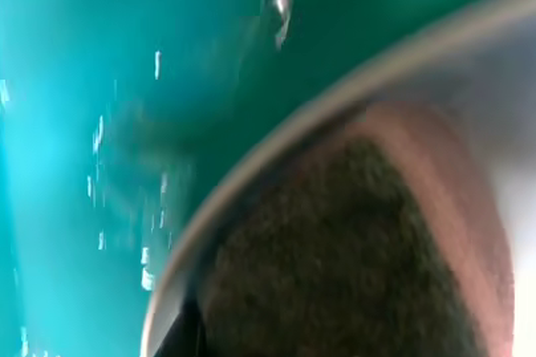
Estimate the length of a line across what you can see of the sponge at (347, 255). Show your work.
Physical size ≈ 5.1 cm
Opposite edges: (218, 255), (508, 255)
Size in the image = 508 - 218 = 290 px
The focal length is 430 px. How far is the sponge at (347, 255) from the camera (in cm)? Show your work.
Depth = focal length * physical size / size in the image = 430 * 5.1 / 290 = 7.6 cm
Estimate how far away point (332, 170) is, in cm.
7.2
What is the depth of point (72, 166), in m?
0.090
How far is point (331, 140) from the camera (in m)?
0.073
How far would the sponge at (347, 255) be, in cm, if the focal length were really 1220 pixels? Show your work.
Depth = focal length * physical size / size in the image = 1220 * 5.1 / 290 = 21.5 cm
